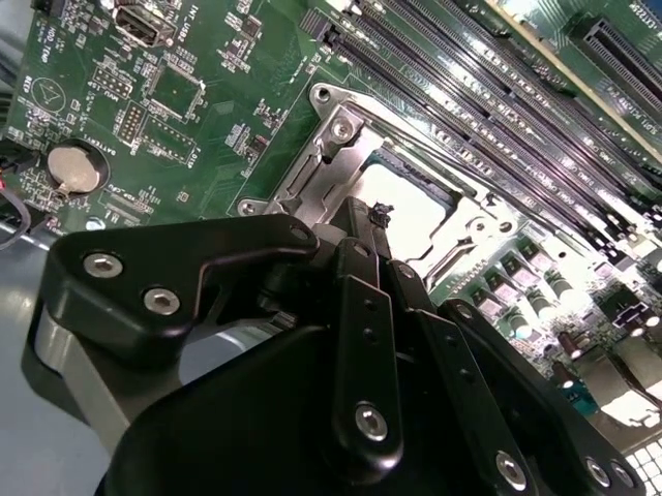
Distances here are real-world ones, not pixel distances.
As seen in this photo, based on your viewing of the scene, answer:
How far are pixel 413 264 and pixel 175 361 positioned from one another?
0.405 ft

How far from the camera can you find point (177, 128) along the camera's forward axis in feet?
0.515

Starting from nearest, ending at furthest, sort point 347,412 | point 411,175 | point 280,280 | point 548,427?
point 347,412
point 548,427
point 280,280
point 411,175

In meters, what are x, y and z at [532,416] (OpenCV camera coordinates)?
(0.045, 0.038, 0.089)

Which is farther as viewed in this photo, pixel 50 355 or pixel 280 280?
pixel 280 280

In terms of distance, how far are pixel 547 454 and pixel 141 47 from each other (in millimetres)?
169

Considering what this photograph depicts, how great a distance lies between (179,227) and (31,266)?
0.122 m

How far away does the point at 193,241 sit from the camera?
0.288ft

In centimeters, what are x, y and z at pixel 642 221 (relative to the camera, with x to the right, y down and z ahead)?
(12.3, -0.9, 15.8)

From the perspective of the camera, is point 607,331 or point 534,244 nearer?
point 534,244

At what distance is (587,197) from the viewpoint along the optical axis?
16.3cm

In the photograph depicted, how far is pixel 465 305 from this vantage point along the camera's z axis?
0.123m

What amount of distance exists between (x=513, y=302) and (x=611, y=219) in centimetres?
5.6

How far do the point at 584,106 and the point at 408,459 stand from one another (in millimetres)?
141

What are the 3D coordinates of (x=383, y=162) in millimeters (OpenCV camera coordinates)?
(20, -32, 155)

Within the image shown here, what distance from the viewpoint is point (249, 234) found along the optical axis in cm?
10.0

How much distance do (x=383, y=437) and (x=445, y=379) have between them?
23 mm

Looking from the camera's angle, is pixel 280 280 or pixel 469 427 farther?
pixel 280 280

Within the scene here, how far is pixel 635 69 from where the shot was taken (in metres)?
0.134

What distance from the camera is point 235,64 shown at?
0.474ft

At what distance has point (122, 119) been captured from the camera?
156 mm

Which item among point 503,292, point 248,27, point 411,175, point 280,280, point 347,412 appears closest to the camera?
point 347,412

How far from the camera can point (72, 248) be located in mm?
71
